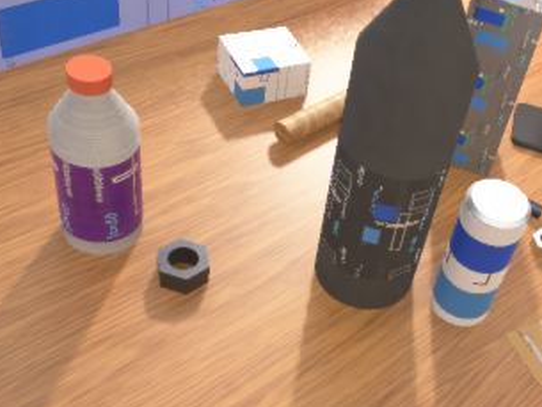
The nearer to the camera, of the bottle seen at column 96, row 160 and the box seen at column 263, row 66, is the bottle.
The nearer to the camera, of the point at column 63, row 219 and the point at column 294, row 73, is the point at column 63, row 219.
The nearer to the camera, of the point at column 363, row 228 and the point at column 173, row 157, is the point at column 363, row 228.
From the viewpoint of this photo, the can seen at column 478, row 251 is 62.8 cm away.
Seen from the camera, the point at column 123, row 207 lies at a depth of 69.7 cm.
